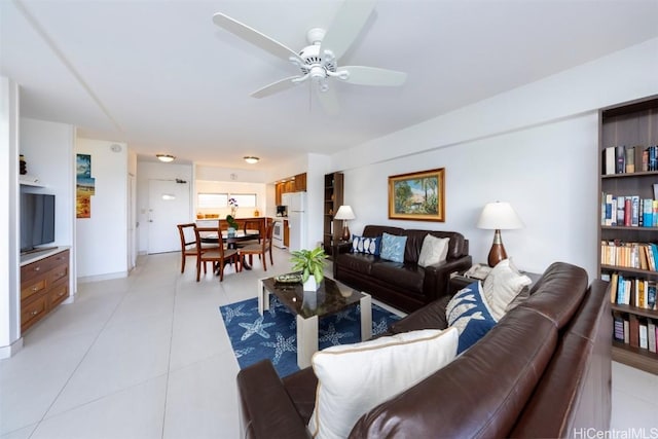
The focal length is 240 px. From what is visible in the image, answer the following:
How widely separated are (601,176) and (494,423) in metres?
2.43

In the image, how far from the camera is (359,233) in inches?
187

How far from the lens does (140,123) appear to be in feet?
10.9

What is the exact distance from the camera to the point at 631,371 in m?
1.76

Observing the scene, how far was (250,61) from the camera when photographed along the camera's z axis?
6.41 ft

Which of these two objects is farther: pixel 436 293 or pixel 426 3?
pixel 436 293

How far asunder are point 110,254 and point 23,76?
2.82 meters

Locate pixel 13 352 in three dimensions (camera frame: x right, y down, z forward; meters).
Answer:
(-2.66, 1.12, 2.02)

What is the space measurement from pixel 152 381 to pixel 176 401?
317 mm

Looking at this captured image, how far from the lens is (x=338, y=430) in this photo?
25.2 inches

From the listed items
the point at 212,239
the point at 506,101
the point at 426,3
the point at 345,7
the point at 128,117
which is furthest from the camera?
the point at 212,239

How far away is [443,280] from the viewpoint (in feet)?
8.17

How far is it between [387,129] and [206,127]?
8.85ft

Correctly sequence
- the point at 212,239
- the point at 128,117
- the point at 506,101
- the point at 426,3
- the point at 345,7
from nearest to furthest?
1. the point at 345,7
2. the point at 426,3
3. the point at 506,101
4. the point at 128,117
5. the point at 212,239

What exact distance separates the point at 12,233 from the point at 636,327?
5.13m

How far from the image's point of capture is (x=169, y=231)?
628 centimetres

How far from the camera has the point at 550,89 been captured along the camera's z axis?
2.24m

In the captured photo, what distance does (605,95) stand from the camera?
198 centimetres

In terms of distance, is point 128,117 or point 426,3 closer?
point 426,3

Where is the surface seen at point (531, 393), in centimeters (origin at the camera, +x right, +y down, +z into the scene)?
(50, 43, 59)

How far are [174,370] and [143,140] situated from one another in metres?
3.89

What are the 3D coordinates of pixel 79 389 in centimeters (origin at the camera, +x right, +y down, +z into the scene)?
(-171, 116, 164)

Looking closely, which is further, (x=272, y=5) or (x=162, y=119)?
(x=162, y=119)
